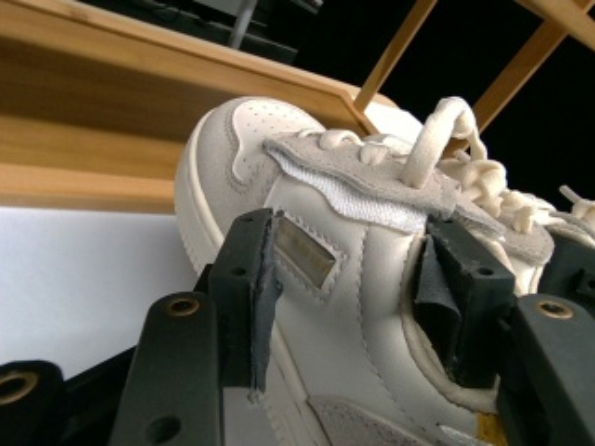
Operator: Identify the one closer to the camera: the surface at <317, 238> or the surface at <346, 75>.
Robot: surface at <317, 238>
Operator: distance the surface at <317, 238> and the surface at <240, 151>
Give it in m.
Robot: 0.047
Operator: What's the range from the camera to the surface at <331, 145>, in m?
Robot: 0.110
